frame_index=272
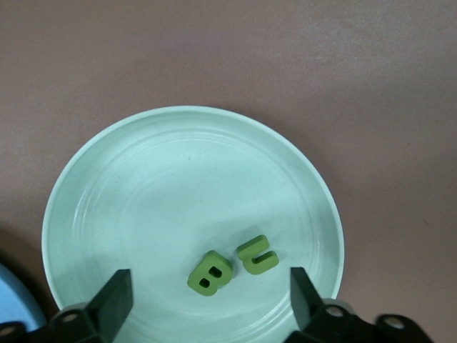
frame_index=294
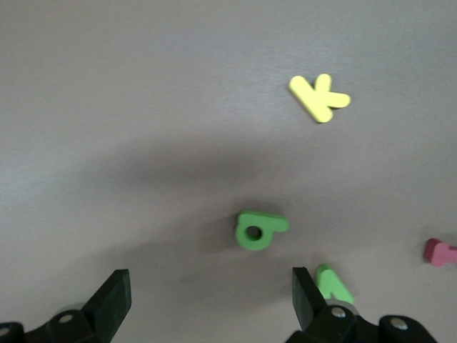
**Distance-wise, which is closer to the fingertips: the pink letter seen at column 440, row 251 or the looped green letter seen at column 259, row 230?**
looped green letter

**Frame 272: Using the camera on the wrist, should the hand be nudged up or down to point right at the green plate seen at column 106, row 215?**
up

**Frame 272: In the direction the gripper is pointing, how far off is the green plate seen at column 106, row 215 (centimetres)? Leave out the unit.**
3.9

